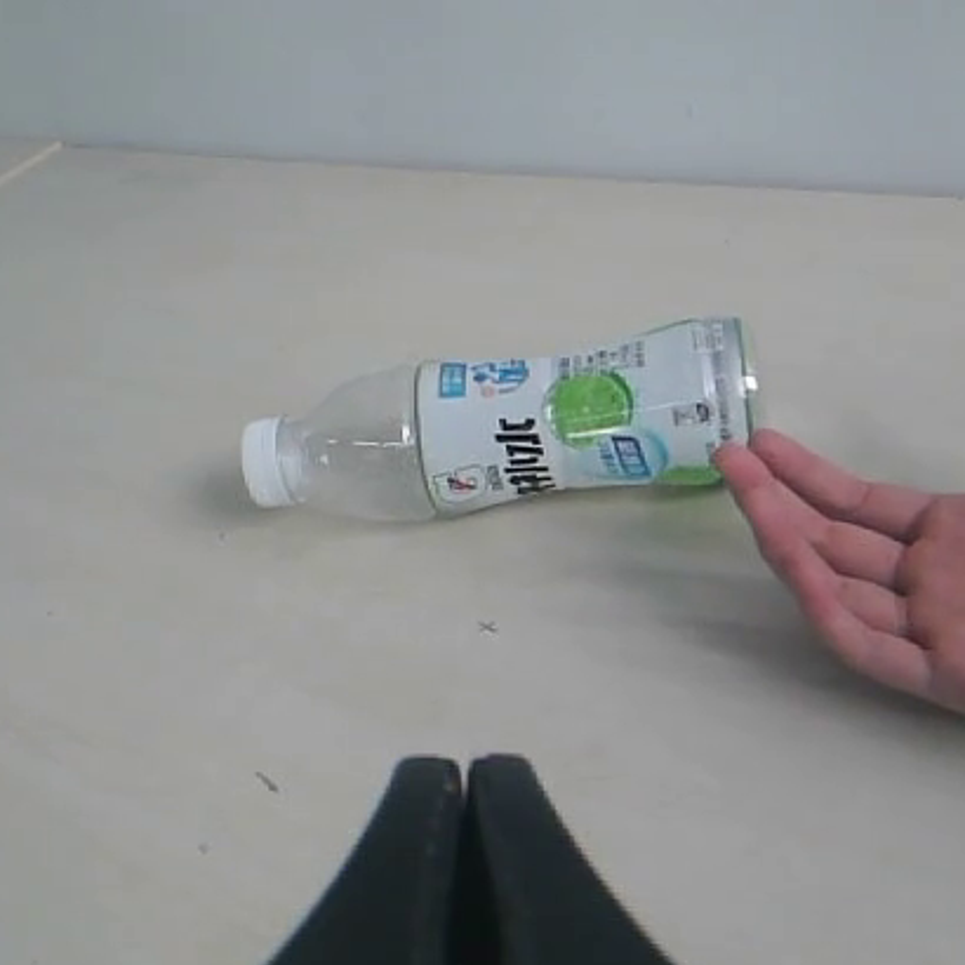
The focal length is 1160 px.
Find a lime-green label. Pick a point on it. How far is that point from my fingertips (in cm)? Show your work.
Where the fingertips would meet: at (471, 844), depth ~ 12.0 cm
Lime-green label: at (521, 429), depth ~ 48.1 cm
Forward = object depth - fingertip depth = 48.1 - 12.0 = 36.1 cm
Right of the fingertips ~ 2.6 cm
Down from the fingertips ~ -7.1 cm
Straight-line distance = sqrt(forward**2 + right**2 + down**2) = sqrt(36.1**2 + 2.6**2 + (-7.1)**2) = 36.9 cm
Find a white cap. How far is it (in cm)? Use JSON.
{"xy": [267, 460], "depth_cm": 52.1}
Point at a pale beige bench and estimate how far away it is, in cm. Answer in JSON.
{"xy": [17, 780], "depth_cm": 46.3}
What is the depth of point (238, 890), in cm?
40.2
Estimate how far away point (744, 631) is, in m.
0.441
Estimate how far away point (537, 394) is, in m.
0.482
